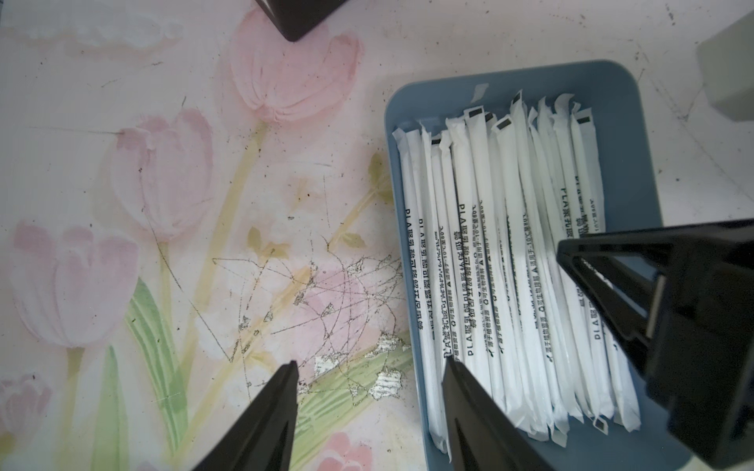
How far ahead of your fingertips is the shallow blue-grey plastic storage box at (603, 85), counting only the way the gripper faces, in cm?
roughly 16.3 cm
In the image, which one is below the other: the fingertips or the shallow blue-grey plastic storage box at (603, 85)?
the fingertips
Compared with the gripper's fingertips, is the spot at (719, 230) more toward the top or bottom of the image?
top
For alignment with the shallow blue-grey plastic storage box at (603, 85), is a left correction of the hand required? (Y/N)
N
